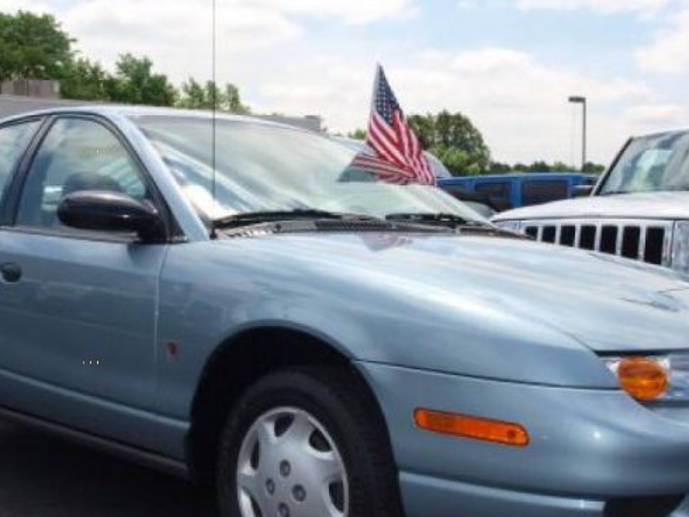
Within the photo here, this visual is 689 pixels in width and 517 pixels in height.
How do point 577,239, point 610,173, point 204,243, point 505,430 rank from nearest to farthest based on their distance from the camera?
point 505,430 → point 204,243 → point 577,239 → point 610,173

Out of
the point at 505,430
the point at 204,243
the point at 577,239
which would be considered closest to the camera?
the point at 505,430

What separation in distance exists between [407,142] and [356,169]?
0.32 m

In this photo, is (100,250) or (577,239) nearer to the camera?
(100,250)

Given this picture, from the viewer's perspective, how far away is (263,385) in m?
3.36

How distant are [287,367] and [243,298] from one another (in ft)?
0.85

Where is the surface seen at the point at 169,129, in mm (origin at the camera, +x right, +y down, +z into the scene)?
(-664, -488, 4263)

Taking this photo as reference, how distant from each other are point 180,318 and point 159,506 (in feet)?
3.76

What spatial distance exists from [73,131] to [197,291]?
1.29 metres

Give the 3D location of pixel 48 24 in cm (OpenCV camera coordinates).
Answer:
(-2063, -1631, 7863)

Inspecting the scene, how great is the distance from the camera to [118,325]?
3830mm

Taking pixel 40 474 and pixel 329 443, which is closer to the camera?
pixel 329 443

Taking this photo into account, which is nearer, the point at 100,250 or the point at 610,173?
the point at 100,250

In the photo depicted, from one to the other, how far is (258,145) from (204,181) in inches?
18.0

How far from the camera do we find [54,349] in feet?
13.5

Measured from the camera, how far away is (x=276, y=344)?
3457mm

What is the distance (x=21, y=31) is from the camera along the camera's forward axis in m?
77.1

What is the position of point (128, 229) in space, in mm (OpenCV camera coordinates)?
(-726, -96, 3770)

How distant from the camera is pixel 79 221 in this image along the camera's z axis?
3719 millimetres

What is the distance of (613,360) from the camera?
2878 mm

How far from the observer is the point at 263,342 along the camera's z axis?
3.47m

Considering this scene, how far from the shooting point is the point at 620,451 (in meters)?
2.75

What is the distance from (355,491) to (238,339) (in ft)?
2.16
